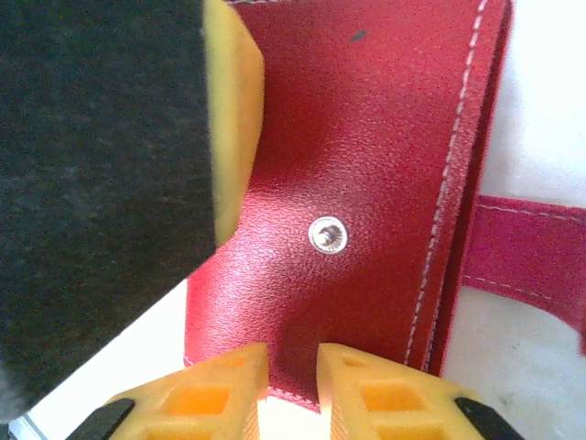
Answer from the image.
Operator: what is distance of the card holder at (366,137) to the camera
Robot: 7.3 cm
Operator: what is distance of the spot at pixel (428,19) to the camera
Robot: 6.5 cm
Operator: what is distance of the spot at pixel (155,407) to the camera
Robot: 6.3 cm
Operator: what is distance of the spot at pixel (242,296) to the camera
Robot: 9.5 cm
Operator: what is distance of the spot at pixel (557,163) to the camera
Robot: 7.2 cm
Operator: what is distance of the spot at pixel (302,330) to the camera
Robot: 8.9 cm
